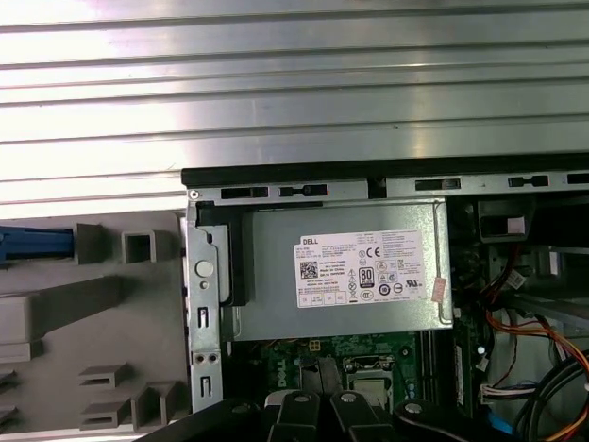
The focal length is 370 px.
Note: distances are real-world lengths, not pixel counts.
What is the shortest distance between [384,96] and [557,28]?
0.660ft

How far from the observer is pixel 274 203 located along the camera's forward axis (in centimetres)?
21.3

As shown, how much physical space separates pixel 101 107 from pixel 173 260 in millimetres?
175

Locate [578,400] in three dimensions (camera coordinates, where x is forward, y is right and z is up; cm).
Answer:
(36.6, 28.4, -18.0)

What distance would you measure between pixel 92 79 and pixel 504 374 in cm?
50.6

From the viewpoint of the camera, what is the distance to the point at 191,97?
38.6 centimetres

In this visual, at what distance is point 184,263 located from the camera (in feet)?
1.235

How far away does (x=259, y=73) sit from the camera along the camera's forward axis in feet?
1.273

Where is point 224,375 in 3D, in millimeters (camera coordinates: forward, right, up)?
(209, -40, -87)

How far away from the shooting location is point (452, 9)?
39.4cm

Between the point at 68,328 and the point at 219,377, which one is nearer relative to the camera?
the point at 219,377

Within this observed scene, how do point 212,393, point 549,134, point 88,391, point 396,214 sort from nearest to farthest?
point 212,393 < point 396,214 < point 88,391 < point 549,134

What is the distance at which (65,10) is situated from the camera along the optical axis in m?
0.387

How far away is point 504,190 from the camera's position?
21.6 centimetres

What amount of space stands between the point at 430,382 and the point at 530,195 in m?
0.214

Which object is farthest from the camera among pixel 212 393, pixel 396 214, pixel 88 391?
pixel 88 391

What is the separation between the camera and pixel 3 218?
37.6 cm

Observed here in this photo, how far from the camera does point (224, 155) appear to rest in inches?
15.08

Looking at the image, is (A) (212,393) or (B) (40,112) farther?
(B) (40,112)

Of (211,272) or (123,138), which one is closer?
(211,272)

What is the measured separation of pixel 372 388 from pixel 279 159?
0.241m

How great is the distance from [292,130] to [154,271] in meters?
0.199

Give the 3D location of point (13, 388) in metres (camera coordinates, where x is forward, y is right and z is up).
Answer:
(0.362, -0.275, -0.164)
